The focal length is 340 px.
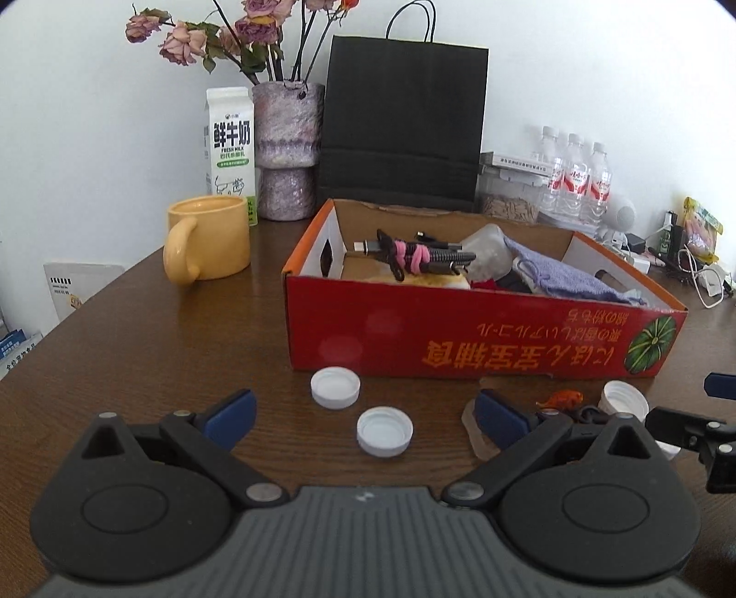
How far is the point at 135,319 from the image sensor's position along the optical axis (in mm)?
267

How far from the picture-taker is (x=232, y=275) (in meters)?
0.360

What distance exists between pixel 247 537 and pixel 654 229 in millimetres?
948

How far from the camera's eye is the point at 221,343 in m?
0.248

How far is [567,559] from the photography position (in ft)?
0.118

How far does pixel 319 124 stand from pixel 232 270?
12.06 inches

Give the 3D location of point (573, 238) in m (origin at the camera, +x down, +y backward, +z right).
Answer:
(-0.093, -0.393, 0.277)

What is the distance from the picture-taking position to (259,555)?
0.135ft

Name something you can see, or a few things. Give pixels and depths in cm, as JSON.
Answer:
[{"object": "red box", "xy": [460, 331], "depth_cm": 20.4}]

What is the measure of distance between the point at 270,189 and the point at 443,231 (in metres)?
0.310

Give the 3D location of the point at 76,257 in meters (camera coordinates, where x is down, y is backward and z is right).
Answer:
(-0.146, -0.735, -0.852)

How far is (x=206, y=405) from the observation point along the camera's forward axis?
0.622ft

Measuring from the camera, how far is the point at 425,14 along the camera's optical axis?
0.460 m

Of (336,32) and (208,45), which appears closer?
(208,45)

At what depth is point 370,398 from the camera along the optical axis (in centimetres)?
20.9

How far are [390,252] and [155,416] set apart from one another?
18.8 cm

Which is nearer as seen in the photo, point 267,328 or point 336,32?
point 267,328
